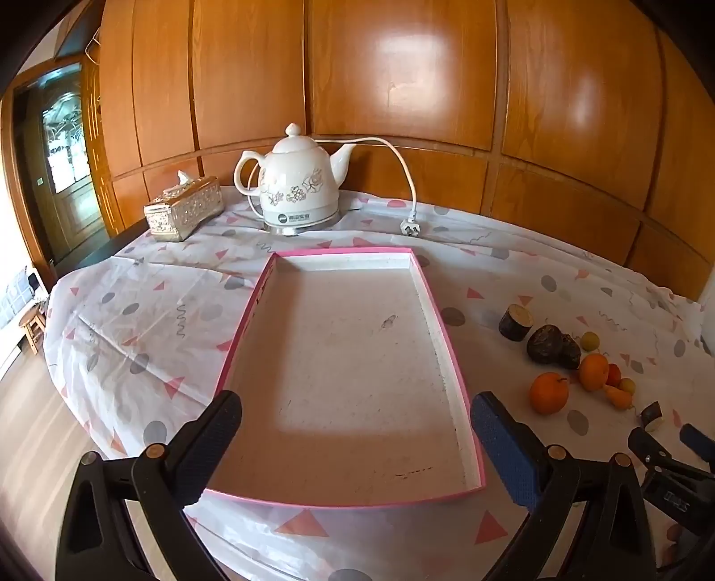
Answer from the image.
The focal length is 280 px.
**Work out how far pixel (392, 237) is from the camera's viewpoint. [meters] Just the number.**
0.399

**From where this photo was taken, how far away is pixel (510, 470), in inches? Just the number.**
2.6

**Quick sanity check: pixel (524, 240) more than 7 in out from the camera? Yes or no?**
Yes.

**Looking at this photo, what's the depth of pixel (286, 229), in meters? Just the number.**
0.463

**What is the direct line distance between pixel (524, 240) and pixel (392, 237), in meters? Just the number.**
0.269

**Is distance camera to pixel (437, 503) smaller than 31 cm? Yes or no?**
Yes.

